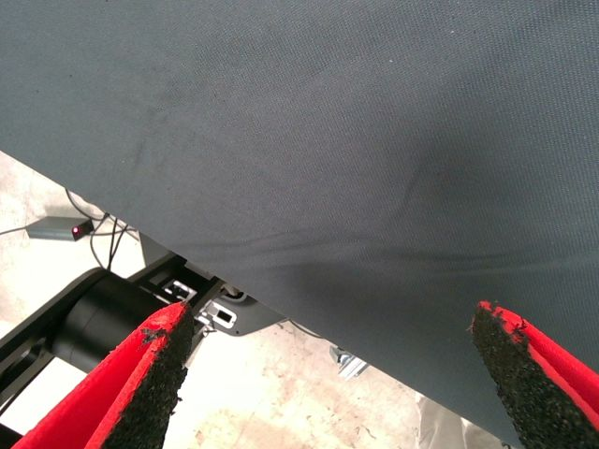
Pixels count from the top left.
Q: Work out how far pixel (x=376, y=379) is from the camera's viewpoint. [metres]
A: 1.426 m
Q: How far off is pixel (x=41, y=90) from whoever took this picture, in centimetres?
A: 17.2 cm
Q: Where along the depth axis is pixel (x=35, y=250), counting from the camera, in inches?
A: 54.2 in
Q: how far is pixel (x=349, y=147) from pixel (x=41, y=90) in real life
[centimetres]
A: 15.1 cm
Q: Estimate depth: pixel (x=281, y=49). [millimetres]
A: 140 mm
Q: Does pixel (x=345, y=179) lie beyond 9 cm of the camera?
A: Yes
